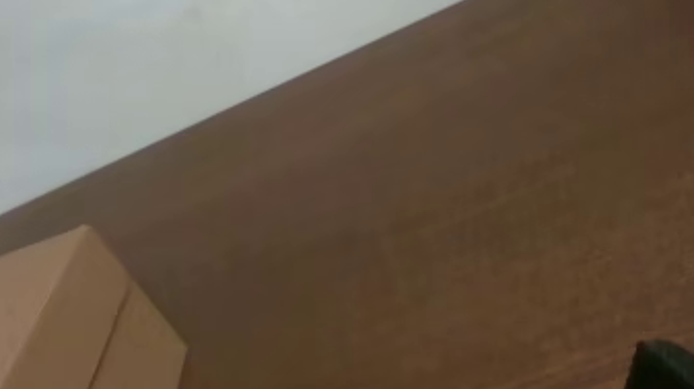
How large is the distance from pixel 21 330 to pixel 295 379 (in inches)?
5.15

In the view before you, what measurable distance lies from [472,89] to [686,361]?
0.40m

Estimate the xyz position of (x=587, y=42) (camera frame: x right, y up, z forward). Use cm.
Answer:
(16.6, 10.6, 46.3)

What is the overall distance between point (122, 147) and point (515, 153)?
15.81 inches

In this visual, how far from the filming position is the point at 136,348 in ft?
1.11

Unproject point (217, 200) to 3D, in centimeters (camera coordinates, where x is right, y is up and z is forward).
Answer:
(-9.9, -0.4, 50.6)

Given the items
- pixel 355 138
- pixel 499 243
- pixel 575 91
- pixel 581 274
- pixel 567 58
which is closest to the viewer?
pixel 581 274

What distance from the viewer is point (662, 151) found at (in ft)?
1.17

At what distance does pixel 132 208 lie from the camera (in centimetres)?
55.4

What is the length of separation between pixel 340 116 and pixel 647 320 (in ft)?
0.96

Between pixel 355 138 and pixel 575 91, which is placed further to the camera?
pixel 355 138

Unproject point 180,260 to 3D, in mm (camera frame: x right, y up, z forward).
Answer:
(-115, -45, 463)

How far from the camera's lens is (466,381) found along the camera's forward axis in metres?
0.30

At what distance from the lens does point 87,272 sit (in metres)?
0.32

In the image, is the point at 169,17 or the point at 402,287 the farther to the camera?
the point at 169,17

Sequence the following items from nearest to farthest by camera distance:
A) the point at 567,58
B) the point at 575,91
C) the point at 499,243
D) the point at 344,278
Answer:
the point at 499,243 < the point at 344,278 < the point at 575,91 < the point at 567,58

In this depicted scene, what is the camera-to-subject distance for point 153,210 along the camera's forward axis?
53.7 cm

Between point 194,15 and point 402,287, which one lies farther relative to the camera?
point 194,15

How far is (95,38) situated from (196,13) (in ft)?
0.31

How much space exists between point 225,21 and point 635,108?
355 mm

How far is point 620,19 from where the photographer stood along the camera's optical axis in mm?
469

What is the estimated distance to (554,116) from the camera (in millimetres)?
415

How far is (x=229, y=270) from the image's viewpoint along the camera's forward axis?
43.2cm
